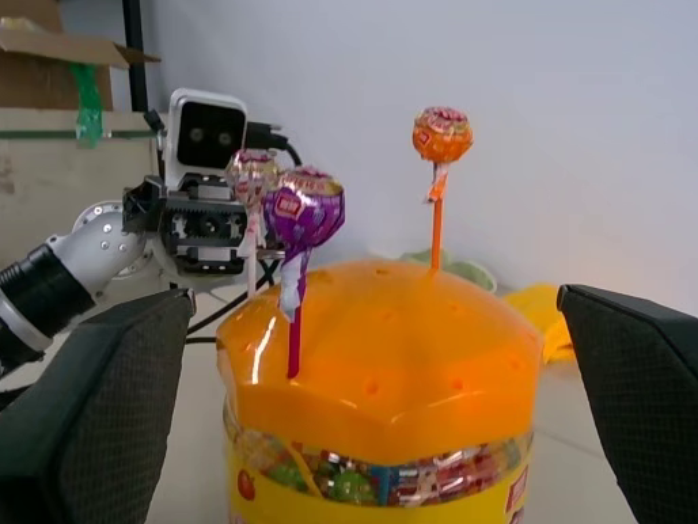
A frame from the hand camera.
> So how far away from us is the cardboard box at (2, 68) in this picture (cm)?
94.5 cm
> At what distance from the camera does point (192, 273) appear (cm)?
31.5 cm
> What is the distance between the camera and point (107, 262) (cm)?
35.5 cm
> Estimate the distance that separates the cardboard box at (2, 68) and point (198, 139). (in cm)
84.7 cm
